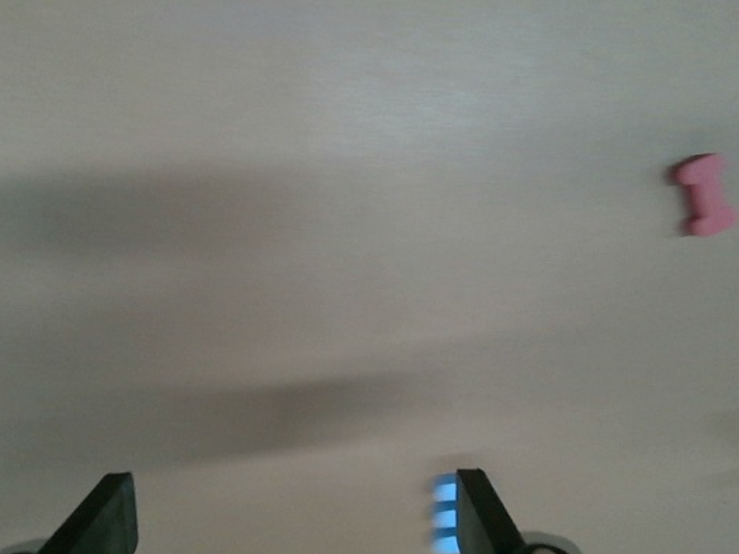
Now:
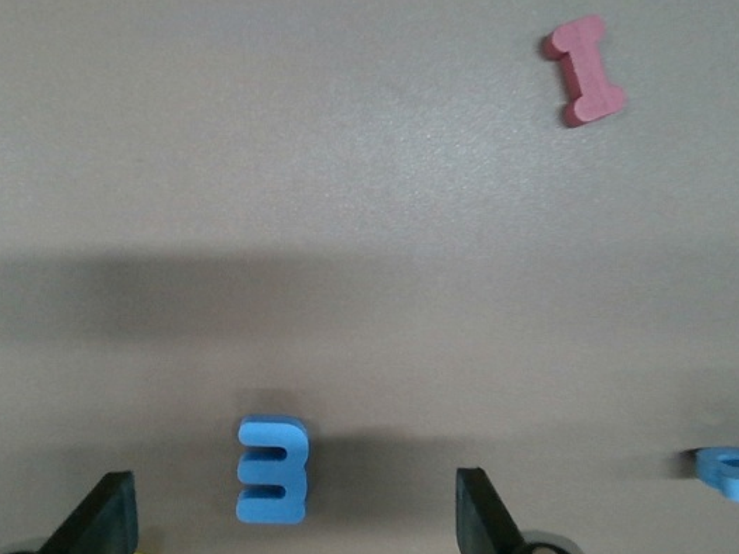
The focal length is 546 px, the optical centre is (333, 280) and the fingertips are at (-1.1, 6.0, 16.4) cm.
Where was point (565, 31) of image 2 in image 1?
[690, 169]
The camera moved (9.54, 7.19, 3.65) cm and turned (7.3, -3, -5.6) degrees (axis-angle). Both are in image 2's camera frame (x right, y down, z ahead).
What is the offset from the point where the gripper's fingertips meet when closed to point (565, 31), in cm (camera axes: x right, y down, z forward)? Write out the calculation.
In image 1: (690, 169)
Lens distortion: small
Corrected for the turn = (690, 169) rotated by (-7.3, 3, 5.6) degrees = (733, 274)
Disparity in y = 274 - 31 = 243 px
Pixels from centre = 274 - 280 = -6 px
Depth = (focal length * move down - pixels from centre * move ahead) / disparity = (546 * 7.19 - (-6) * 3.65) / 243 = (3925.74 - (-21.9)) / 243 = 3947.64 / 243 = 16.2 cm
Right of the camera = (x - centre x) * depth / focal length = (565 - 333) * 16.2 / 546 = 6.9 cm
Down from the camera = (y - centre y) * depth / focal length = (31 - 280) * 16.2 / 546 = -7.4 cm
From the fingertips = (right, down, depth) - fingertips = (6.9, -7.4, 16.2) - (-1.1, 6.0, 16.4) = (8.0, -13.4, -0.2) cm
Between the fingers? no
